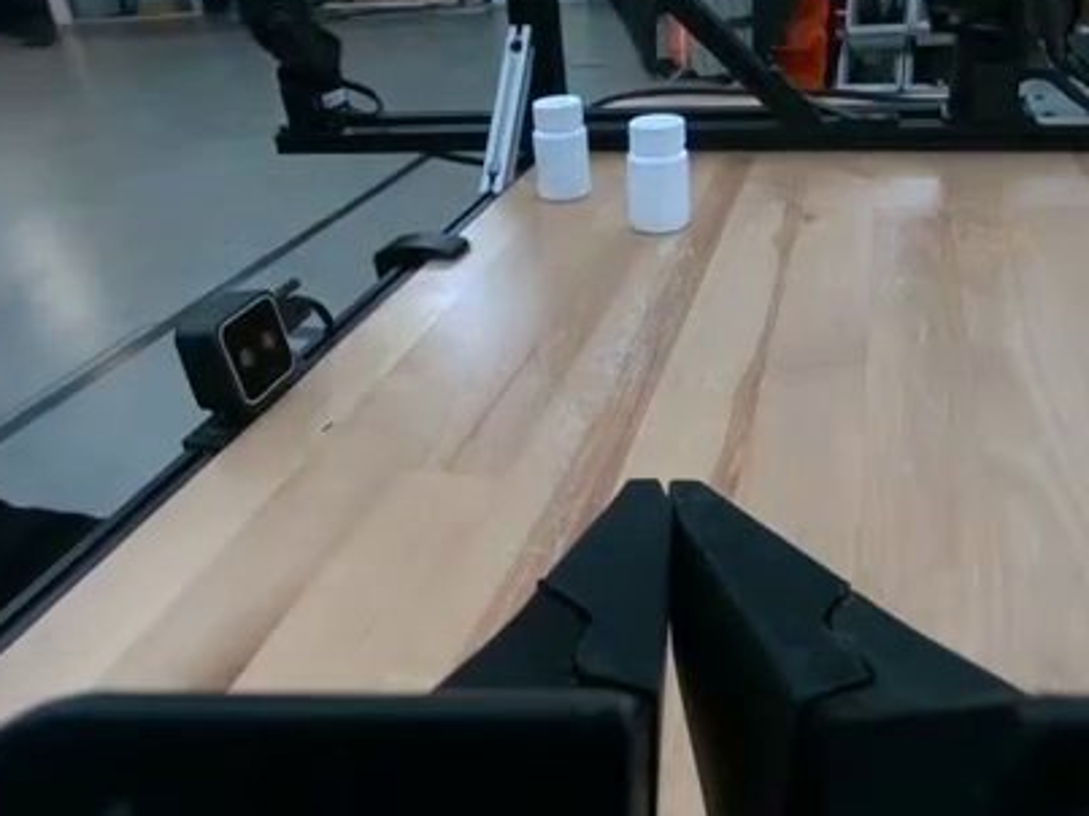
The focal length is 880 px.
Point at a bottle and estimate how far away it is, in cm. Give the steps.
Pixel: (657, 131)
Edge pixels: (659, 114), (659, 233)
Size in the image = 233 − 114 = 119 px
Actual size ≈ 7.7 cm
Depth = focal length × actual size ÷ size in the image = 880 × 7.7 ÷ 119 = 56.9 cm
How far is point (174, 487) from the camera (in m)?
0.38
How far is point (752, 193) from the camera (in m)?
0.64
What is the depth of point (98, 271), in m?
2.73
